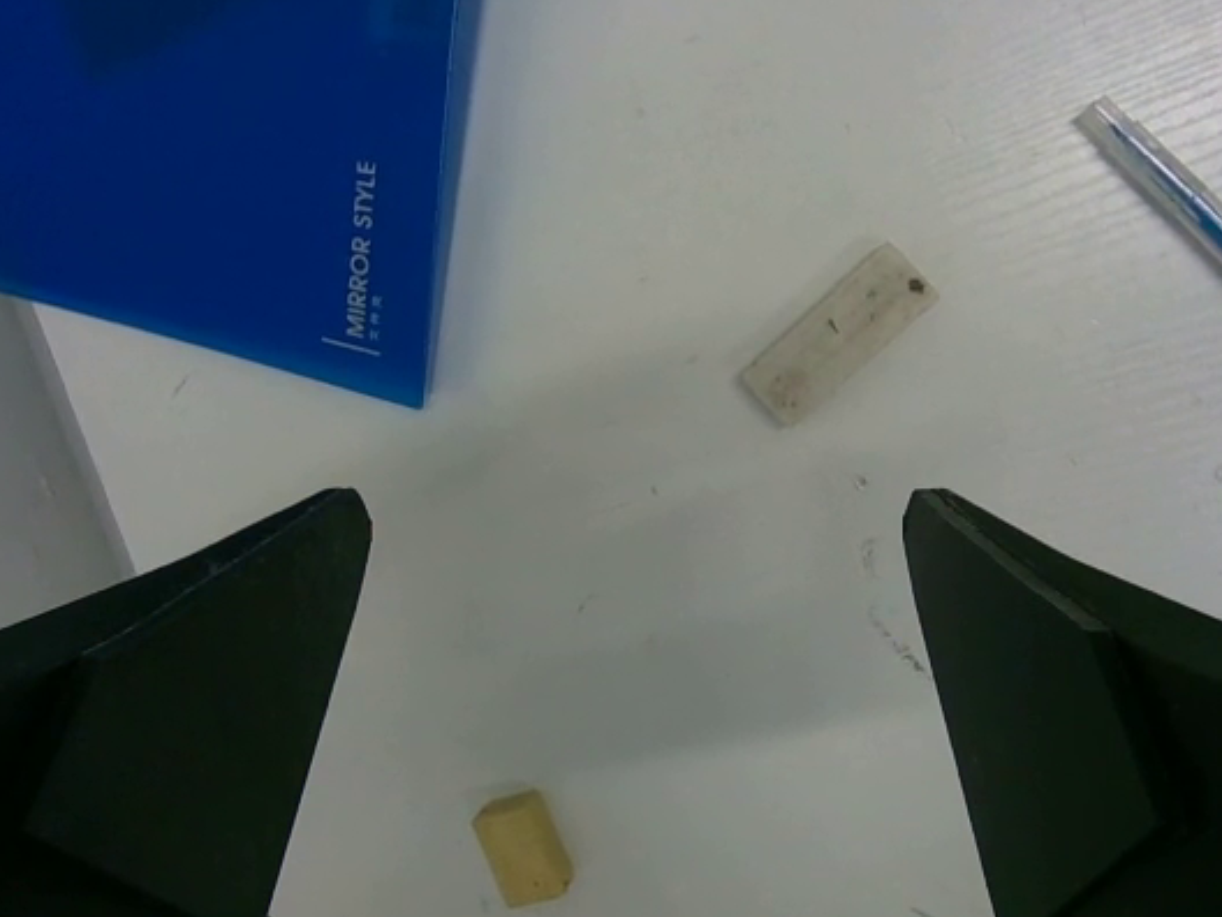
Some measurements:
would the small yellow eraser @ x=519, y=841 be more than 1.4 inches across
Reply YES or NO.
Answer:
NO
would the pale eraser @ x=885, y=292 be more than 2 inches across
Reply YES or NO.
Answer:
NO
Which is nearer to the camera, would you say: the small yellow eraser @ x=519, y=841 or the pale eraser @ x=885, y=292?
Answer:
It looks like the pale eraser is nearer.
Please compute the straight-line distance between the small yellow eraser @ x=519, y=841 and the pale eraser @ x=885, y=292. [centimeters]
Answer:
It comes to 20.7 centimeters.
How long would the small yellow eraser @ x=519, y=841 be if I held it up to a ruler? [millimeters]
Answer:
I make the small yellow eraser @ x=519, y=841 about 35 millimeters.
